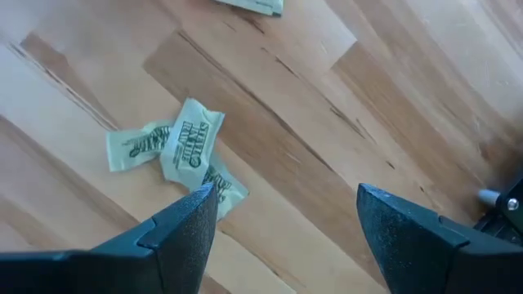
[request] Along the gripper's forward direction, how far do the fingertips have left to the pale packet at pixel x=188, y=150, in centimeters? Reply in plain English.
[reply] Counting only the direction the gripper points, the pale packet at pixel x=188, y=150 is ahead of the jaw tips by 8.3 centimeters.
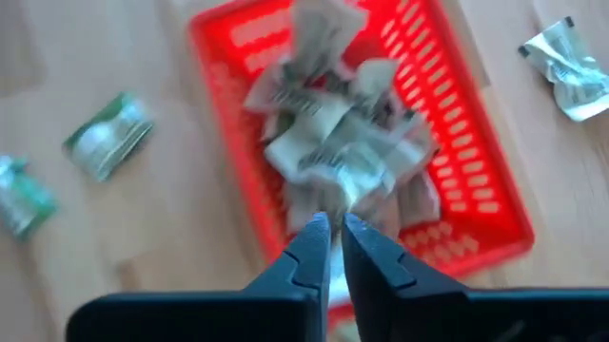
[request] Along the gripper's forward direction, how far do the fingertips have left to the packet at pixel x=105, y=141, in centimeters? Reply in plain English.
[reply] Counting only the direction the gripper points, the packet at pixel x=105, y=141 is ahead of the jaw tips by 9.1 centimeters.
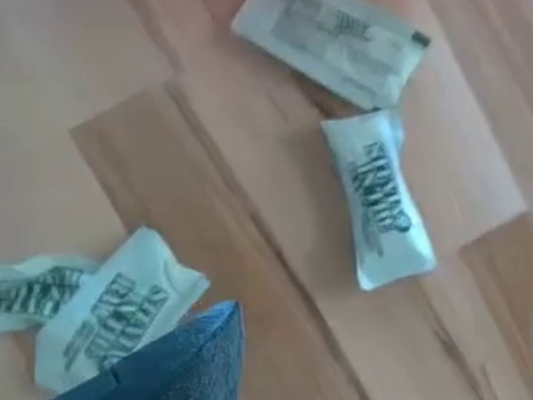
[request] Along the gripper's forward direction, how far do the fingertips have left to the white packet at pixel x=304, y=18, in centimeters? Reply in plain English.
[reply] Counting only the direction the gripper points, the white packet at pixel x=304, y=18 is ahead of the jaw tips by 9.7 centimeters.
